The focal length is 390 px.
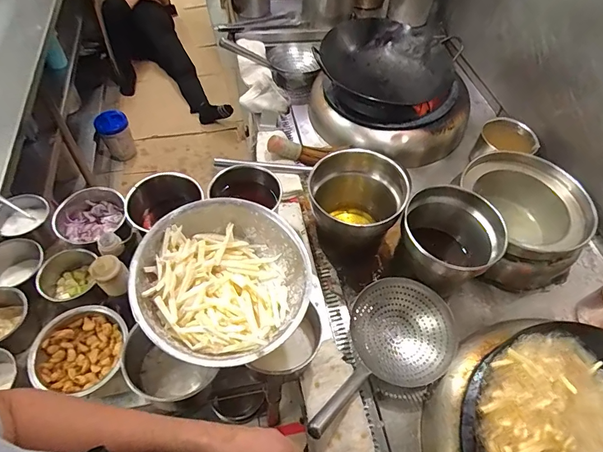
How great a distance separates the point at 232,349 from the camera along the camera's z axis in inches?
25.15

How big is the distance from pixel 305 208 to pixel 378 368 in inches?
18.82

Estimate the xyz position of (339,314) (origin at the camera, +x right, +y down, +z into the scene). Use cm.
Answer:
(9.5, 22.1, 96.8)

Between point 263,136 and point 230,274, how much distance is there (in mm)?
577

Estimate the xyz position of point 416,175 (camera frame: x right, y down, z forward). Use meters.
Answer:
(0.383, -0.168, 1.293)

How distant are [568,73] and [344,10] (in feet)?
3.018

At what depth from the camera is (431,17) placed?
167.5cm

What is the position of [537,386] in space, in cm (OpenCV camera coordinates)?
(41.2, 28.0, 68.1)

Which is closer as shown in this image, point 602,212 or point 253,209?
point 253,209

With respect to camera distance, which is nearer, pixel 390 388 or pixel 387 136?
pixel 390 388

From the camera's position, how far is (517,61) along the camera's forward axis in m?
1.318

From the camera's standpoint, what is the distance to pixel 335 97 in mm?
1284

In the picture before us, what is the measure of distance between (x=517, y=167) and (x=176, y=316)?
0.943 meters

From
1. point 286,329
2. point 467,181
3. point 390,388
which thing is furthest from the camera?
point 467,181

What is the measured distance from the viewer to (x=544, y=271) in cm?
99.8

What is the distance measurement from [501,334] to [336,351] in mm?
348

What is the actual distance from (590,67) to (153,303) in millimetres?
1270

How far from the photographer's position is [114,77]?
238.1 centimetres

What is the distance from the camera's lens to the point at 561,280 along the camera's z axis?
104.4cm

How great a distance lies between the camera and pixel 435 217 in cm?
97.6

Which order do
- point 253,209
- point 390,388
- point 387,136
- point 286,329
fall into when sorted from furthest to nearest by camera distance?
point 387,136, point 390,388, point 253,209, point 286,329

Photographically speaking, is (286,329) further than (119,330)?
No

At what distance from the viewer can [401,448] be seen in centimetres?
80.1
